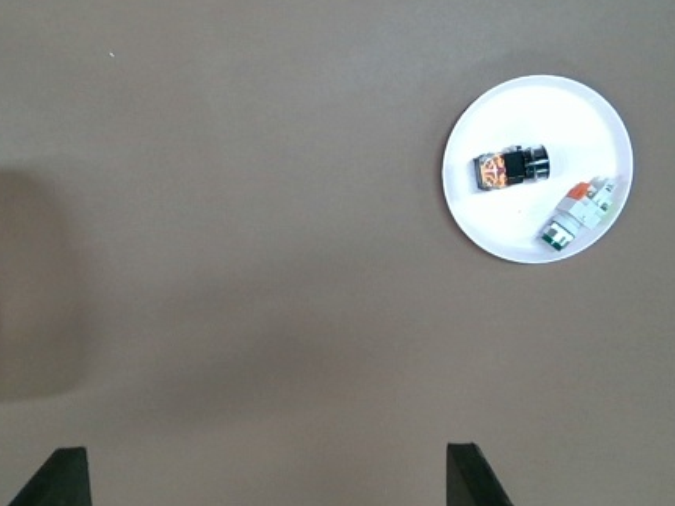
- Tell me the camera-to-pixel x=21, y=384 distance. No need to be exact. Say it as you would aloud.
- sixty-seven centimetres
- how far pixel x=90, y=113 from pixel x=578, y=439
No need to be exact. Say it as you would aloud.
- sixty-two centimetres
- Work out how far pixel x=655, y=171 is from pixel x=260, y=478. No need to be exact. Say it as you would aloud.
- fifty-three centimetres
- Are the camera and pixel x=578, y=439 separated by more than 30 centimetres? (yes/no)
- yes
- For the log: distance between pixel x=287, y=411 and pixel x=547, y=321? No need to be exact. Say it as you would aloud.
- twenty-nine centimetres
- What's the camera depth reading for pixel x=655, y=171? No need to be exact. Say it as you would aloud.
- sixty-two centimetres
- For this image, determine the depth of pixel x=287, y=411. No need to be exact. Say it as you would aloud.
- sixty-seven centimetres
